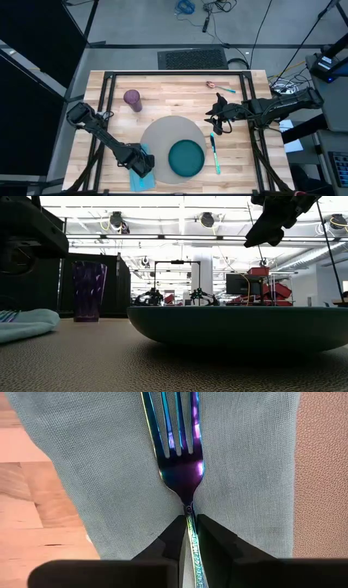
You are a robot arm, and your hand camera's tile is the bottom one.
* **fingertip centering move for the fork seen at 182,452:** 0.01 m left and 0.04 m up
